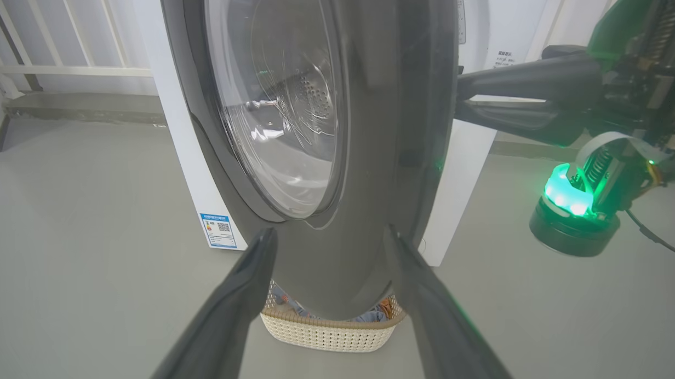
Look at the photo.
<question>Which is nearer to the camera, would you say: pixel 104,141 or pixel 38,82? Answer in JSON.</question>
<answer>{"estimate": "pixel 104,141"}</answer>
<question>Which is the closer of the two, pixel 62,100 or pixel 509,42? Answer in JSON.</question>
<answer>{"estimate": "pixel 509,42"}</answer>
<question>From this vantage point, how far off is pixel 468,51? [centimeters] Answer in JSON.</question>
<answer>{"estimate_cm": 39.1}</answer>
<question>Depth estimate for pixel 152,269, please. [centimeters] Answer in JSON.</question>
<answer>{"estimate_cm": 62.6}</answer>
